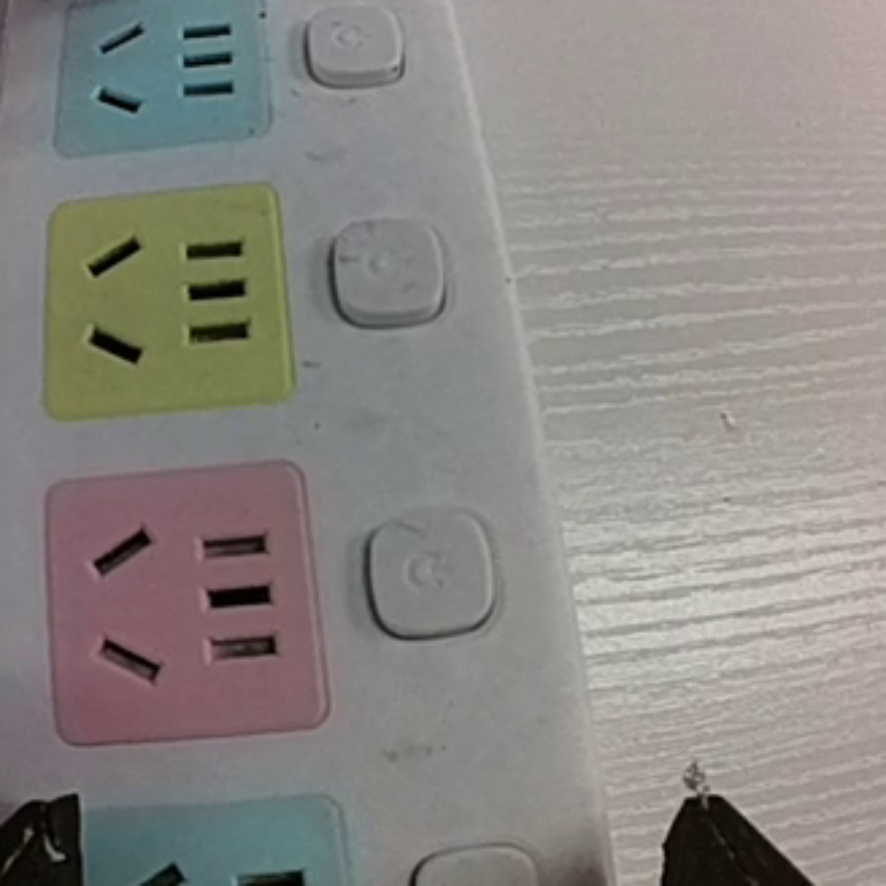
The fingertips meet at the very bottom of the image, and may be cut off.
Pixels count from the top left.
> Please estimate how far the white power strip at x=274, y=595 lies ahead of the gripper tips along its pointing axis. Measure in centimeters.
Still 2.6 cm.
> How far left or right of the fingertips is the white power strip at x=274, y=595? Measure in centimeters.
Best guess: 1.2 cm left.
